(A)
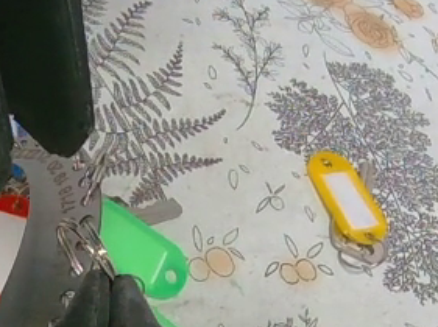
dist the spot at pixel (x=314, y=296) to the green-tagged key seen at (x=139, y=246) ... 0.074 meters
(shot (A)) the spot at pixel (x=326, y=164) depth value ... 0.286 meters
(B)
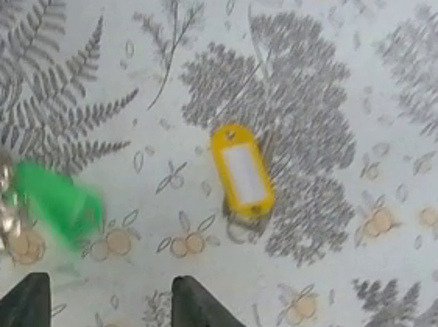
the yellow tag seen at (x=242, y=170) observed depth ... 0.304 meters
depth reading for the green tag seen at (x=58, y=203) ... 0.273 meters
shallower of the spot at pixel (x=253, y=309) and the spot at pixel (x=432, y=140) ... the spot at pixel (x=253, y=309)
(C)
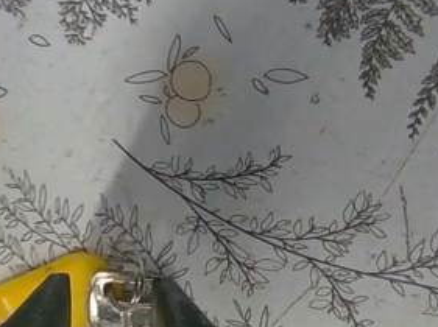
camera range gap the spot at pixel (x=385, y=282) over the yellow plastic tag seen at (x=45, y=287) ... 0.025 meters
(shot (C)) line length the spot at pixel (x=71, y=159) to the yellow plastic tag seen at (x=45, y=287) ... 0.043 meters
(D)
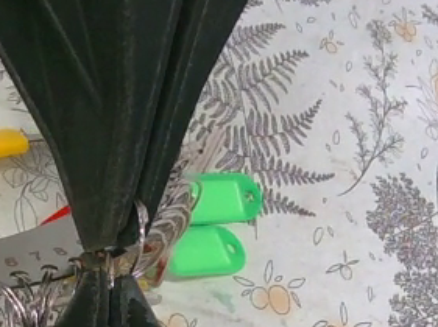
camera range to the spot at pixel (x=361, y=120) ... 0.340 meters
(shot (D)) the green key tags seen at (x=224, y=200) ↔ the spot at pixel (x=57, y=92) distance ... 0.101 meters
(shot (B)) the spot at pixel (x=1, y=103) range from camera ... 0.289 meters
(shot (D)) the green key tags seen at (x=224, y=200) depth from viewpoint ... 0.238 meters
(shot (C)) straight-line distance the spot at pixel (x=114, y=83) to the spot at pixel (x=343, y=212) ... 0.063 meters
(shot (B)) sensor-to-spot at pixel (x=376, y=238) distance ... 0.315 meters
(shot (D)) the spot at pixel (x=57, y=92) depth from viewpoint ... 0.153 meters
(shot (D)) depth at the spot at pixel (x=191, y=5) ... 0.134 meters
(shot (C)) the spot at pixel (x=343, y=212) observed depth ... 0.149 meters
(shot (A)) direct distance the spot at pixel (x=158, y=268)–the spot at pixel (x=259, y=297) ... 0.043 meters
